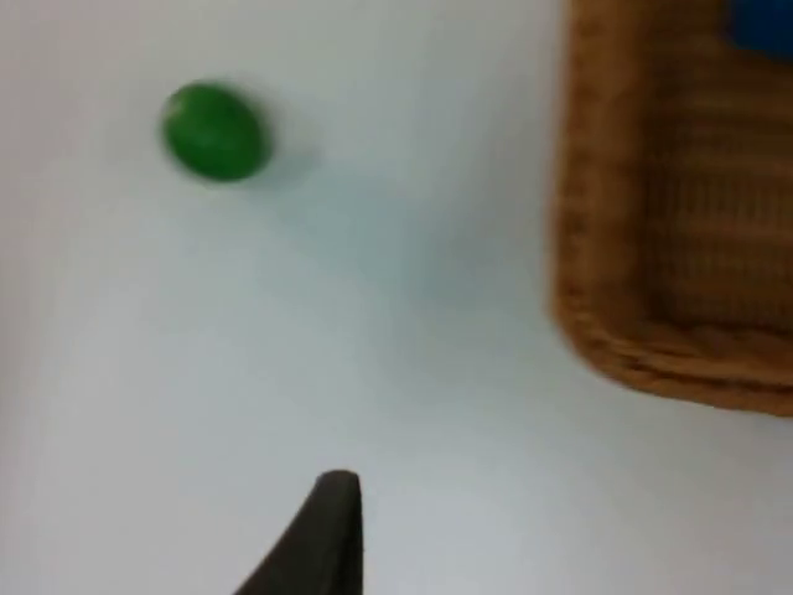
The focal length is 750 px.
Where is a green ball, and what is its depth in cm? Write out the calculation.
Pixel: (213, 130)
Opposite edges: (181, 162), (247, 104)
Size in the image = √((247 − 181)² + (162 − 104)²) = 88 px
Actual size ≈ 3.9 cm
Distance from the camera = focal length × actual size / size in the image = 750 × 3.9 / 88 = 33.2 cm
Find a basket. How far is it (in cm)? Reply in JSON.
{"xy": [673, 213], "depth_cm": 30.7}
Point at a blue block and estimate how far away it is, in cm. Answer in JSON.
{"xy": [752, 25], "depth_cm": 28.5}
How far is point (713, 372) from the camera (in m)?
0.25
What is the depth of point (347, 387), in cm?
33.0
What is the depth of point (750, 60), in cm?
31.1
